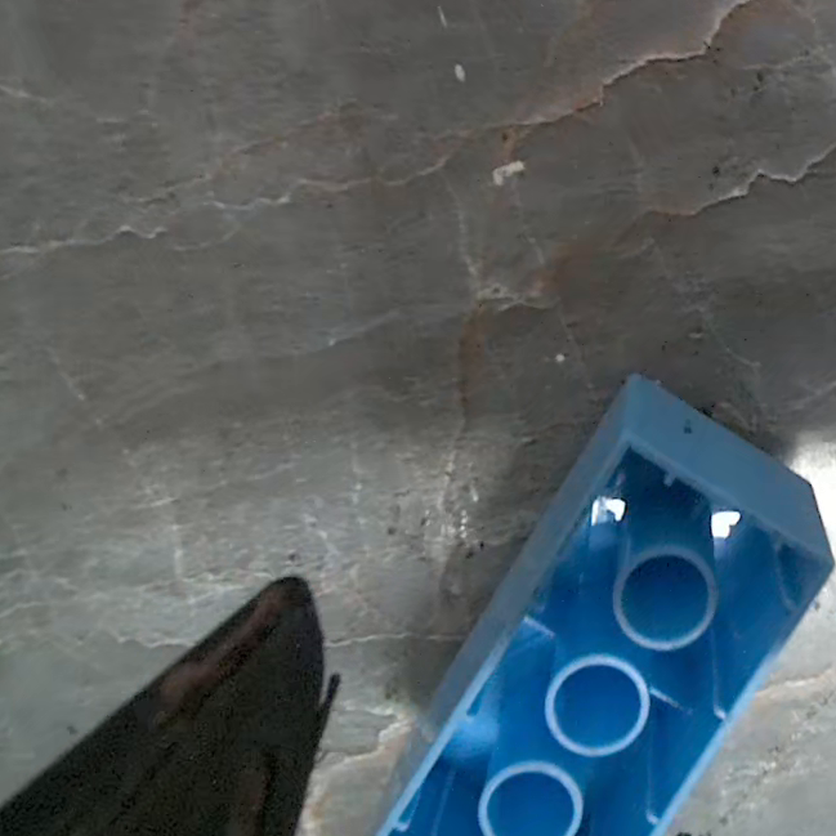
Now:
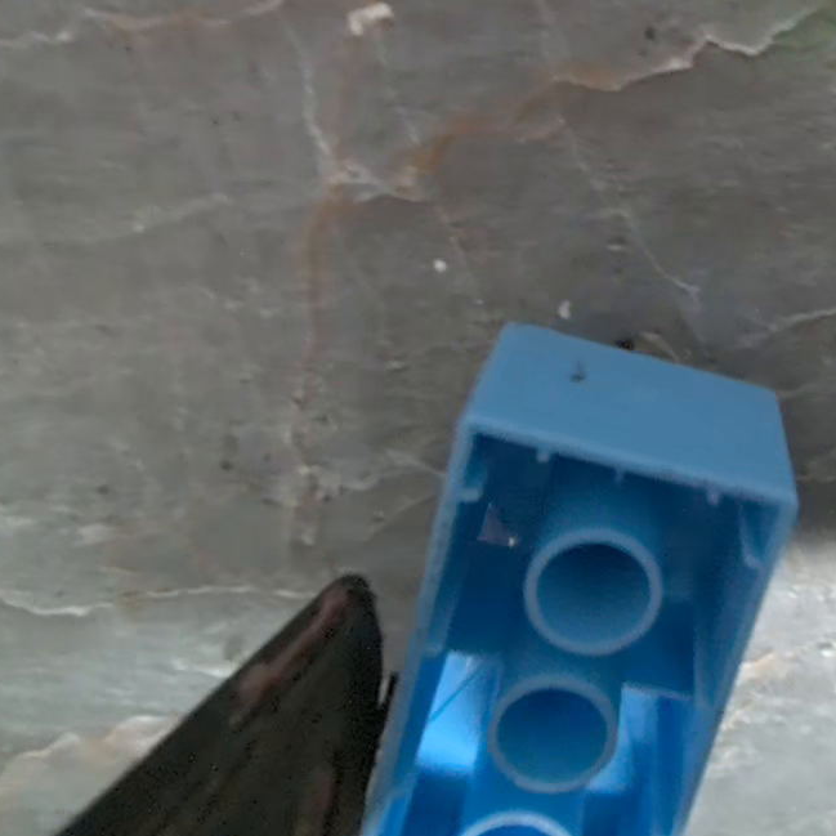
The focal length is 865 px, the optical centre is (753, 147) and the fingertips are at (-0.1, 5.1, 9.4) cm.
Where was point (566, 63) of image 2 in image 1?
[654, 197]
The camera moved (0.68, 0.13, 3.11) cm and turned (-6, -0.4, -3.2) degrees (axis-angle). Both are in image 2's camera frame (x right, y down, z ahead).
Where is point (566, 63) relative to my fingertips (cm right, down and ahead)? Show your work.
In image 1: (654, 197)
Lens distortion: small
With the camera's turn undone = (654, 197) rotated by (6, 0.4, 3.2) degrees = (660, 101)
Parallax in x = 660 - 566 = 94 px
Pixels from centre = 660 - 753 = -93 px
Depth = (focal length × move right - pixels from centre × move ahead) / parallax = (865 × 0.68 - (-93) × 3.11) / 94 = (588.2 - (-289.23)) / 94 = 877.43 / 94 = 9.3 cm
Right of the camera = (x - centre x) × depth / focal length = (566 - 753) × 9.3 / 865 = -2.0 cm
Down from the camera = (y - centre y) × depth / focal length = (63 - 147) × 9.3 / 865 = -0.9 cm
Offset = (right, down, depth) - fingertips = (-2.0, -0.9, 9.3) - (-0.1, 5.1, 9.4) = (-1.9, -6.0, -0.1) cm
Is that point where the fingertips would close? no
